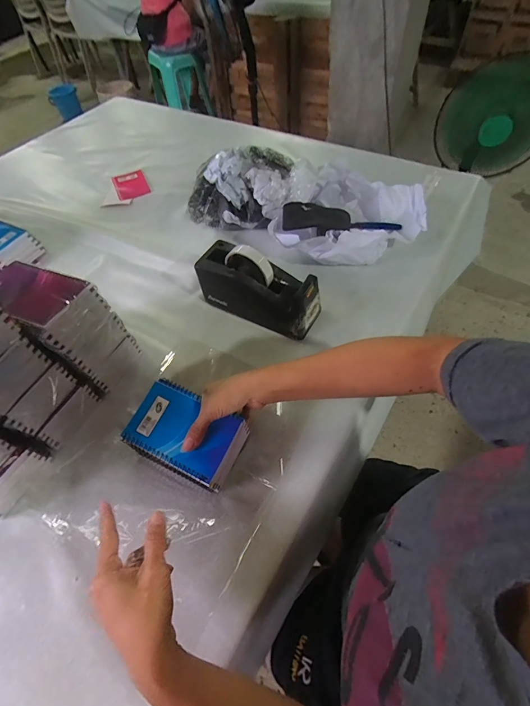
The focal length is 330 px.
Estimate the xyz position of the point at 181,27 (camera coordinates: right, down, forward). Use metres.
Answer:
(-0.467, -1.811, 1.833)

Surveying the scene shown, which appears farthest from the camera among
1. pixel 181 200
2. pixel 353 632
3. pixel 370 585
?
pixel 181 200

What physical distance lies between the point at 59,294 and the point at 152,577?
335 millimetres

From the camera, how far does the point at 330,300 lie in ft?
1.936

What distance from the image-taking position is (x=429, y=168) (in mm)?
761

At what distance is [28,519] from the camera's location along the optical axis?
0.420 meters

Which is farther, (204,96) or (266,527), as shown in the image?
(204,96)

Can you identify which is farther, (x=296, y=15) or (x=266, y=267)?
(x=296, y=15)

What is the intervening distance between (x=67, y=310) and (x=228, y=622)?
15.54 inches

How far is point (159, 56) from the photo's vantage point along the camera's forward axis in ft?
6.059

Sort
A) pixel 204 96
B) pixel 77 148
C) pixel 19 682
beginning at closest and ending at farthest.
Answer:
1. pixel 19 682
2. pixel 77 148
3. pixel 204 96

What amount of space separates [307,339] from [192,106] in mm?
2432

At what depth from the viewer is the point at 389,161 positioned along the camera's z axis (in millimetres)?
807

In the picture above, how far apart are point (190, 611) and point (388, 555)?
21.8 centimetres

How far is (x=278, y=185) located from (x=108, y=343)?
0.418m

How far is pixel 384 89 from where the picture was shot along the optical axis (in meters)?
1.137

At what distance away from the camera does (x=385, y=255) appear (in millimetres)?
621

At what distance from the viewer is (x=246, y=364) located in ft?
1.740

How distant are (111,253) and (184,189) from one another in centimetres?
24.3

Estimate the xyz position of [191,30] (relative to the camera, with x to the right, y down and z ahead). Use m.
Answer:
(-0.409, -1.785, 1.823)

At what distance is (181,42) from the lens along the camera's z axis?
6.216 ft

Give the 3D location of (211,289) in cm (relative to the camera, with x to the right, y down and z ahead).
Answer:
(-9.1, -10.8, 56.2)

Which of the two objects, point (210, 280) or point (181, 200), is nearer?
point (210, 280)
